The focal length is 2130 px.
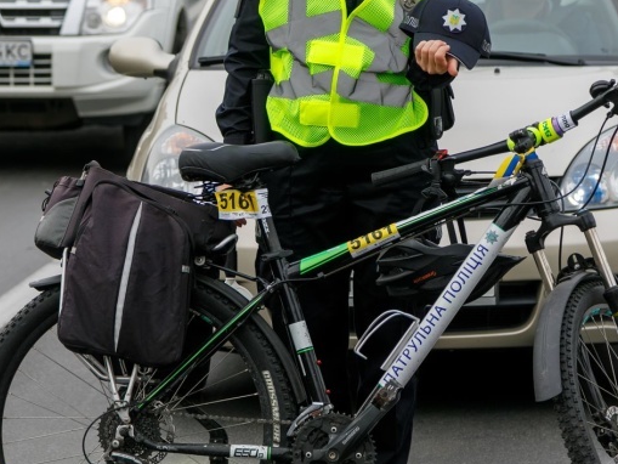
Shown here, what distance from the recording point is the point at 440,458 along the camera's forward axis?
613 cm

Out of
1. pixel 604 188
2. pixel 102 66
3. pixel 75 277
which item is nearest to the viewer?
pixel 75 277

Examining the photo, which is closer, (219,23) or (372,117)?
(372,117)

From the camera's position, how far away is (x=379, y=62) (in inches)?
194

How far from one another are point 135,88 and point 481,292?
7.20 m

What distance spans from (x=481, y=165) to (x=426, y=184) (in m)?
1.69

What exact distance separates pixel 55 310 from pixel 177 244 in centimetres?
31

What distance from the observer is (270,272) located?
192 inches

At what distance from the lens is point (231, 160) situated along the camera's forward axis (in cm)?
472

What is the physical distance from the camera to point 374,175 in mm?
4764

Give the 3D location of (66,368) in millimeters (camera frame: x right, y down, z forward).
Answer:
(-531, 299, 4726)

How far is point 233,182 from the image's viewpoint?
15.7ft

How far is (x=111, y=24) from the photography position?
473 inches

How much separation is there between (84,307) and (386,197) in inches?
30.8

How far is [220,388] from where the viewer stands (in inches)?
192

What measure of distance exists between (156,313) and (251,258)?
68.2 inches

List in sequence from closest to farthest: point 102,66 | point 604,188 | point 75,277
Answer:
point 75,277, point 604,188, point 102,66

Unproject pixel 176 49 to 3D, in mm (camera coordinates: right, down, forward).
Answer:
(-775, -1071, 12561)

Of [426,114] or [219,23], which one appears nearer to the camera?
[426,114]

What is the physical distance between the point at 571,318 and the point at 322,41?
0.87 meters

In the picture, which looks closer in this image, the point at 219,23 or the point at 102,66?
the point at 219,23

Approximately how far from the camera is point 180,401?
4853mm

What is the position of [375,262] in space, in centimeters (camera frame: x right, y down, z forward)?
(16, 7, 499)
